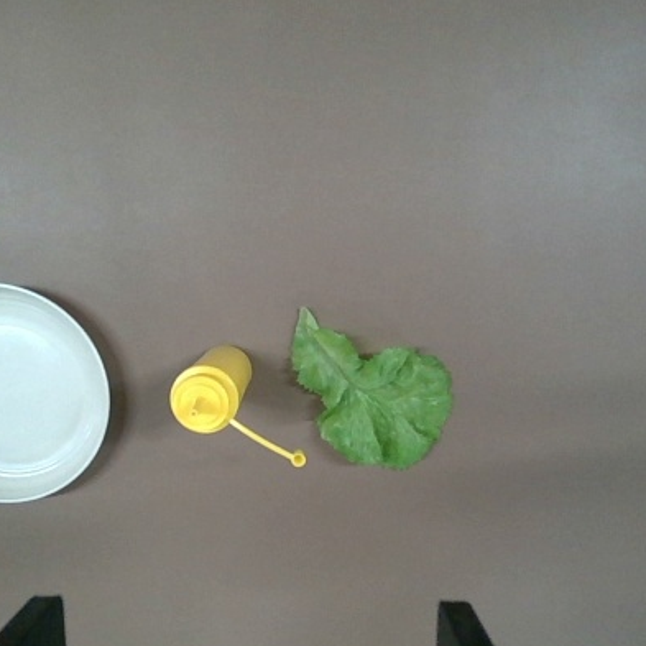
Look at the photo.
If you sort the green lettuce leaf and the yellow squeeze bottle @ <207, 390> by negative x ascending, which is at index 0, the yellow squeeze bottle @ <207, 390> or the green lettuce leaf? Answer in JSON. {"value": "the green lettuce leaf"}
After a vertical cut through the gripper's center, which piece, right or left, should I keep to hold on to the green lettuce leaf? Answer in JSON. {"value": "right"}
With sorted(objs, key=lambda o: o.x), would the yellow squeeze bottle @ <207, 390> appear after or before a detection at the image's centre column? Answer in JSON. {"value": "before"}
